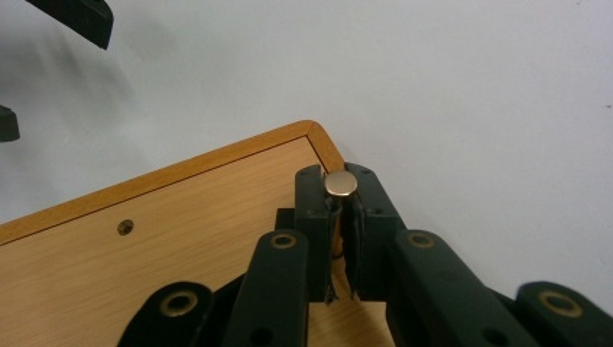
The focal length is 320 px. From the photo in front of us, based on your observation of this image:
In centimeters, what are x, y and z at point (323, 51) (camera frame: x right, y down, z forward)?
(1.1, -7.6, 19.6)

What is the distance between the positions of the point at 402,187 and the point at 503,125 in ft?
0.224

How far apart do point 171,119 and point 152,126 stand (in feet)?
0.034

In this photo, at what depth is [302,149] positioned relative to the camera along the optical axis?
0.377 feet

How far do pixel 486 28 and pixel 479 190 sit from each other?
0.416ft

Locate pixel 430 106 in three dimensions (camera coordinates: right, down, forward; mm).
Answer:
(67, -36, 171)

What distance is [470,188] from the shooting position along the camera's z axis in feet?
0.471

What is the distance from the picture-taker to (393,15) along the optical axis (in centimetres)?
21.4

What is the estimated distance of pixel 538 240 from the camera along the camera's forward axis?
130 millimetres

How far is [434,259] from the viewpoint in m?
0.064

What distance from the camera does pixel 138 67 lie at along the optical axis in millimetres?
191

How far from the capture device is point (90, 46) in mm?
201

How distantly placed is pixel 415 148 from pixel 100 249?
136 millimetres

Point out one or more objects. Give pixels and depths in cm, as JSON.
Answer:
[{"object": "board", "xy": [166, 253], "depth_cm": 9.0}, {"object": "small brass round-headed pin", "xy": [340, 184], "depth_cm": 8.6}]

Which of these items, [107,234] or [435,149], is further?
[435,149]

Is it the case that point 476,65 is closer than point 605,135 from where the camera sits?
No

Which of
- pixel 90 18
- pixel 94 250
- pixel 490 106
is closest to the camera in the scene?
pixel 94 250

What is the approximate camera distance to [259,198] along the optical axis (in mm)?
98
